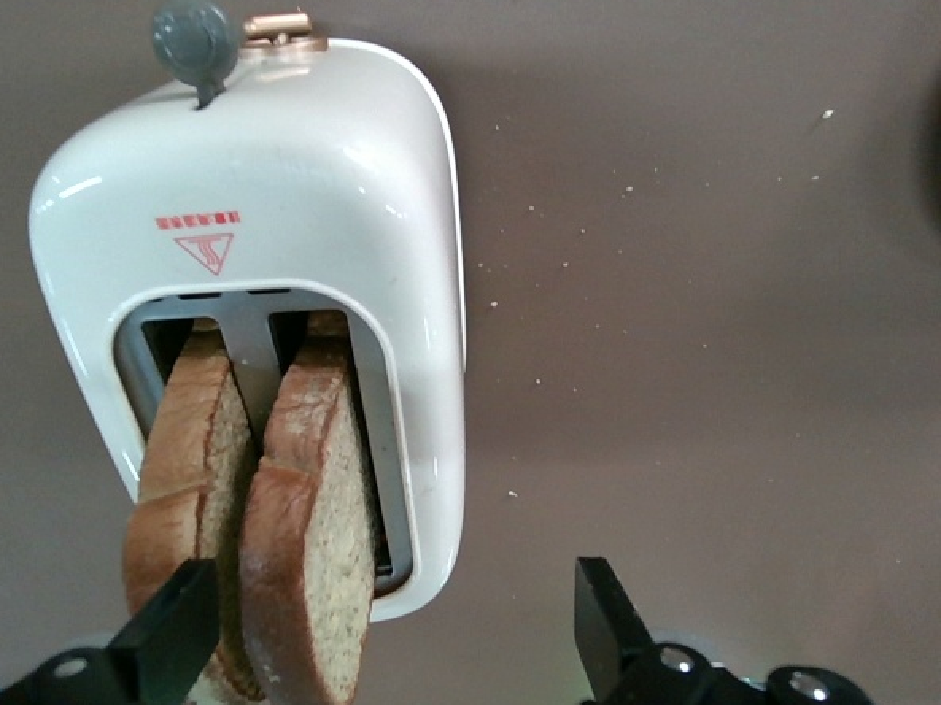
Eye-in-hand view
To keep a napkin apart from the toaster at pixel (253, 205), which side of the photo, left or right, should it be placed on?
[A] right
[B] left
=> A
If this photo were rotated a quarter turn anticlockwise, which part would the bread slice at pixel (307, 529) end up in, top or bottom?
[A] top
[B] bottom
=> B
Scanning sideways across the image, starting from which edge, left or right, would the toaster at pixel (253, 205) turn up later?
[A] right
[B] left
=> A
